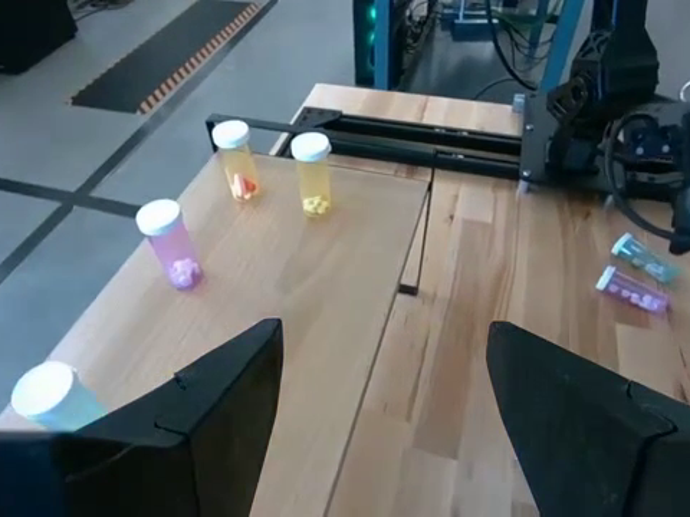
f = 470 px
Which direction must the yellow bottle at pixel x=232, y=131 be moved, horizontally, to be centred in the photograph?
Right
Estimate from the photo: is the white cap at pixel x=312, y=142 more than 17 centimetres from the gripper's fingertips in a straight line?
Yes
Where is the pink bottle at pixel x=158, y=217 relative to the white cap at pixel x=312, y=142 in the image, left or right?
Left
